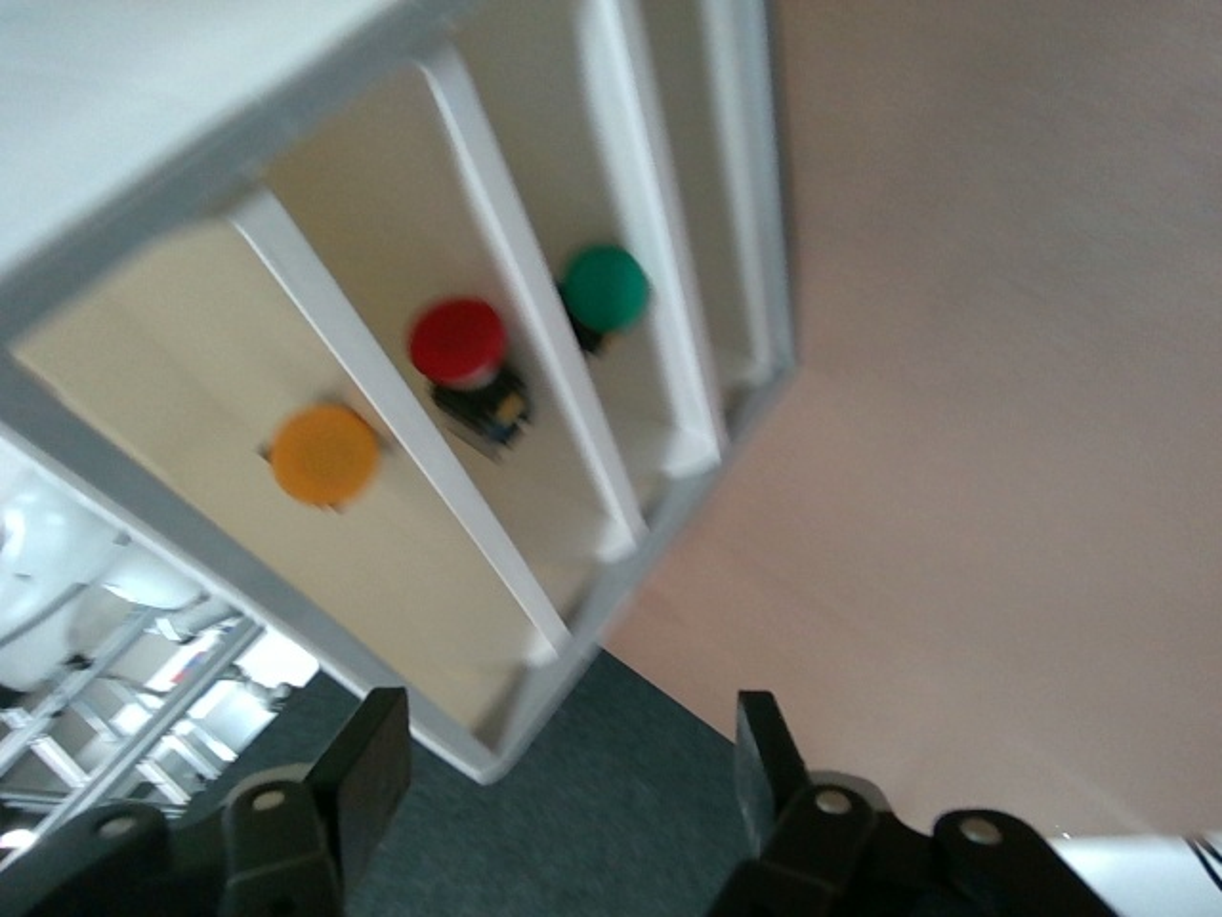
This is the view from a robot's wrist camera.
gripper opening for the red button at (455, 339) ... 3.9 cm
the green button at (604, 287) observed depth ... 32.4 cm
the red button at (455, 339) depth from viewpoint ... 29.2 cm
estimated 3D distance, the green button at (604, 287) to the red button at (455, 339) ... 7.2 cm
